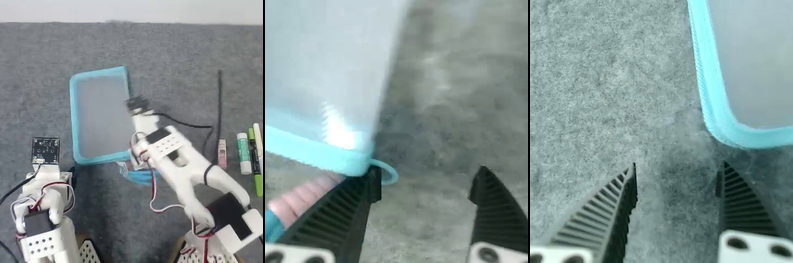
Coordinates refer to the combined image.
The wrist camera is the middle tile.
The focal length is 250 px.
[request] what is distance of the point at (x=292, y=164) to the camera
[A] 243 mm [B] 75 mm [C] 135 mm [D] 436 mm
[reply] C
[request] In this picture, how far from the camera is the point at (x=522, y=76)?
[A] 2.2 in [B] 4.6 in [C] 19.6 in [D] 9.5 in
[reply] B
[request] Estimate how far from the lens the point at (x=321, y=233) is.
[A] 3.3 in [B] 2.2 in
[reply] A
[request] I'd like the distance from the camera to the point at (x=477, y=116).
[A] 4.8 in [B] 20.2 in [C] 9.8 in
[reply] A
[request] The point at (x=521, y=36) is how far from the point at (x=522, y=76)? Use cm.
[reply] 1.8 cm
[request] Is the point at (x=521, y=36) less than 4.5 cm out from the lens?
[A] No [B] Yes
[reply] A
